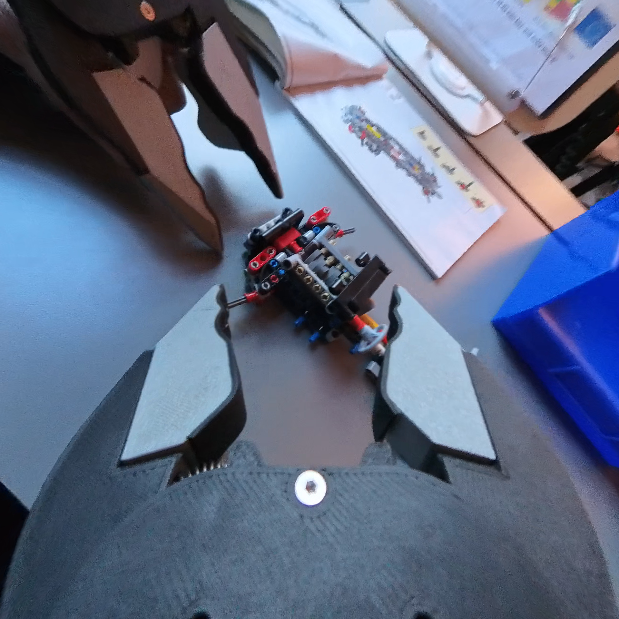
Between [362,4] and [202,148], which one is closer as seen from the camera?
[202,148]

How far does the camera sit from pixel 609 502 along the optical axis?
247mm

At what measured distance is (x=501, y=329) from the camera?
26.9cm

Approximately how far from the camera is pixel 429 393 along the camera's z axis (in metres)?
0.074

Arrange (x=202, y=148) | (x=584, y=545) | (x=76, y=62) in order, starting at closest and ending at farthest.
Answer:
(x=584, y=545) < (x=76, y=62) < (x=202, y=148)

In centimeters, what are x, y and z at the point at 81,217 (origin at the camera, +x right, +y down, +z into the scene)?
(-14.5, -5.9, 16.6)

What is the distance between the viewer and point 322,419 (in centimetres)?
17.7

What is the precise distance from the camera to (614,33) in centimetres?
29.6

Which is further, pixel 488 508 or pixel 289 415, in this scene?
pixel 289 415

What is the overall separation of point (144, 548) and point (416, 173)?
375 millimetres

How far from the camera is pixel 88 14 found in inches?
4.18

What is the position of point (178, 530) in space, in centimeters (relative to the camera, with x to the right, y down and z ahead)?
(-2.2, 3.8, 4.4)

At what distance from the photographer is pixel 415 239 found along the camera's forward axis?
27.3cm

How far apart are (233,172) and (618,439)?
405 mm

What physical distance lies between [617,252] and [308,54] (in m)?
0.333

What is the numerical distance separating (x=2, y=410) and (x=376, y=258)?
0.215 meters

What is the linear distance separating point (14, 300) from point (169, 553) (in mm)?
173

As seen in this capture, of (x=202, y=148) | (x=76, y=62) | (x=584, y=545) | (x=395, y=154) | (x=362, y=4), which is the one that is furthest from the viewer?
(x=362, y=4)

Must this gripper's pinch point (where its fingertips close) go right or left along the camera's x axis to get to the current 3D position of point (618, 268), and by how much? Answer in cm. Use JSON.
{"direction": "right", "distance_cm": 44.2}

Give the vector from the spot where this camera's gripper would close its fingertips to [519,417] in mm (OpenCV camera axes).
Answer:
(55, 42, -85)

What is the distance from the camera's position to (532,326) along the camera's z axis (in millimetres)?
232

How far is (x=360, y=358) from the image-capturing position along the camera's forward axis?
0.204 m

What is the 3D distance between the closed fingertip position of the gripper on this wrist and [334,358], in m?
0.069

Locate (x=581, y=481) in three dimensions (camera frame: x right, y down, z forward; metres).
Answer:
(0.255, 0.161, 0.243)

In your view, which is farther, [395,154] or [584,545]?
[395,154]

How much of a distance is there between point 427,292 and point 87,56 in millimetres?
273

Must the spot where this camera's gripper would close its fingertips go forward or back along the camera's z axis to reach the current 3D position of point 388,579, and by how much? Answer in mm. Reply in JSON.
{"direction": "back", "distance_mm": 113}
